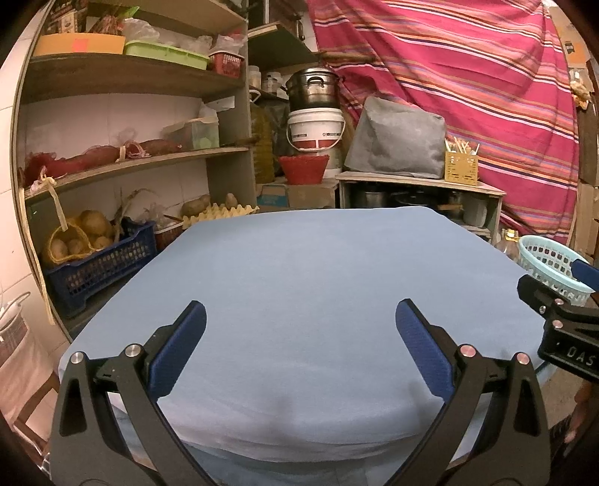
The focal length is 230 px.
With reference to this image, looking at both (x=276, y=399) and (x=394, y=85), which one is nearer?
(x=276, y=399)

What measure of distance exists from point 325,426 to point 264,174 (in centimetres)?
108.6

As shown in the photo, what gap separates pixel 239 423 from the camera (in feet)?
0.433

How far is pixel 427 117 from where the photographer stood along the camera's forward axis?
0.799 meters

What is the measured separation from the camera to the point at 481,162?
0.929 m

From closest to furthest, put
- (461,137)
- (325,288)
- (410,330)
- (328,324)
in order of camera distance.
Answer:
1. (410,330)
2. (328,324)
3. (325,288)
4. (461,137)

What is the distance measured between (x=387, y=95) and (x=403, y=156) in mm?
440

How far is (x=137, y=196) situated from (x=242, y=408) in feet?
2.709

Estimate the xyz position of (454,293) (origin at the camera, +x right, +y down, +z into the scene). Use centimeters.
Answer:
(21.1, 7.5, 25.7)

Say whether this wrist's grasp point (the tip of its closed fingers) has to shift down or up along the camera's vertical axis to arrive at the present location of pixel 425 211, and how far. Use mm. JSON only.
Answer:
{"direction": "up", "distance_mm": 115}

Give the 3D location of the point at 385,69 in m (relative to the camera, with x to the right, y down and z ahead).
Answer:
(0.490, -0.961, 0.986)

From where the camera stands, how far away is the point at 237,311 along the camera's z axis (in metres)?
0.272

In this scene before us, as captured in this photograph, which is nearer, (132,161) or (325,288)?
(325,288)

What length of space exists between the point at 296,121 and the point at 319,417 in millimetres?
1206

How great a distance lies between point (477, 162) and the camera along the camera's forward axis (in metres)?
0.708

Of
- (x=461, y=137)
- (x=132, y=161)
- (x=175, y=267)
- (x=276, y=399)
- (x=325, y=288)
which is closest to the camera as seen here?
(x=276, y=399)

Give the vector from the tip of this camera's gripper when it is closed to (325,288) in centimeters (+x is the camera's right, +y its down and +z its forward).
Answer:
(3.5, 3.3, 17.9)

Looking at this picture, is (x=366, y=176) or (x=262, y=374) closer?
(x=262, y=374)

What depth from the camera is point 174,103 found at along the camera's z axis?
0.752 meters

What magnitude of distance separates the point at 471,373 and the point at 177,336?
11.2cm

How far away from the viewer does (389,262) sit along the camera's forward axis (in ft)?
1.182

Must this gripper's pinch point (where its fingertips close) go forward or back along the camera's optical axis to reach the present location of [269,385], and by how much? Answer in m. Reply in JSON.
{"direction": "forward", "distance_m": 0.039}

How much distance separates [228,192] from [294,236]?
2.164 ft

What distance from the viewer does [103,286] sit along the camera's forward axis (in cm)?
39.8

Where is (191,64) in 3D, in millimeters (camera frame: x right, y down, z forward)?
(-362, -582, 542)

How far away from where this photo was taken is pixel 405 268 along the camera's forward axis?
0.335 m

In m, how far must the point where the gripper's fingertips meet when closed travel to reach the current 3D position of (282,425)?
0.108
